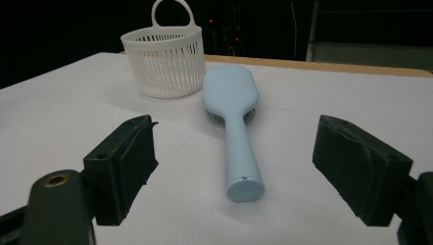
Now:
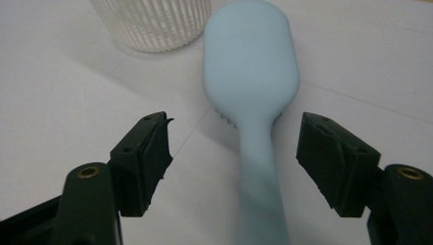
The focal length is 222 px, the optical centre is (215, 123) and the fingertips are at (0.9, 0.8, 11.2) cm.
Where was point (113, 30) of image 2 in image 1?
[141, 88]
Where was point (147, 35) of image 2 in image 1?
[163, 90]
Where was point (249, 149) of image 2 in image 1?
[231, 124]
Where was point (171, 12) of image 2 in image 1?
[179, 80]
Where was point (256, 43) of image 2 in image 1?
[233, 81]
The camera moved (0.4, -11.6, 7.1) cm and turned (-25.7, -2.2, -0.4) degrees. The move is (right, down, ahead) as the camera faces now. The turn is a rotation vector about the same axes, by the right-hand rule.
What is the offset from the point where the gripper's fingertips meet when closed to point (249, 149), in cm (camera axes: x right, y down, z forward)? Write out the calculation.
Same point in image 1: (231, 124)
Lens distortion: small
With the camera's turn undone = (231, 124) rotated by (25.7, 2.2, 0.4) degrees = (242, 17)
Shift in y = 17 - 149 = -132 px
Pixels from centre = 17 - 123 = -106 px
Depth = (focal length * move down - pixels from centre * move ahead) / shift = (222 * (-11.6) - (-106) * 7.1) / (-132) = (-2575.2 - (-752.6)) / (-132) = -1822.6 / (-132) = 13.8 cm
Right of the camera = (x - centre x) * depth / focal length = (249 - 215) * 13.8 / 222 = 2.1 cm
Down from the camera = (y - centre y) * depth / focal length = (149 - 123) * 13.8 / 222 = 1.6 cm
Offset = (right, down, depth) - fingertips = (2.1, 1.6, 13.8) - (0.9, 0.8, 11.2) = (1.2, 0.8, 2.6) cm
Between the fingers? no
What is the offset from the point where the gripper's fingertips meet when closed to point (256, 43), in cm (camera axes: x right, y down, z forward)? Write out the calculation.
Same point in image 1: (233, 81)
Lens distortion: small
With the camera's turn undone = (233, 81) rotated by (25.7, 2.2, 0.4) degrees = (247, -41)
Shift in y = -41 - 43 = -84 px
Pixels from centre = -41 - 123 = -164 px
Depth = (focal length * move down - pixels from centre * move ahead) / shift = (222 * (-11.6) - (-164) * 7.1) / (-84) = (-2575.2 - (-1164.4)) / (-84) = -1410.8 / (-84) = 16.8 cm
Right of the camera = (x - centre x) * depth / focal length = (256 - 215) * 16.8 / 222 = 3.1 cm
Down from the camera = (y - centre y) * depth / focal length = (43 - 123) * 16.8 / 222 = -6.1 cm
Offset = (right, down, depth) - fingertips = (3.1, -6.1, 16.8) - (0.9, 0.8, 11.2) = (2.2, -6.9, 5.6) cm
Between the fingers? no
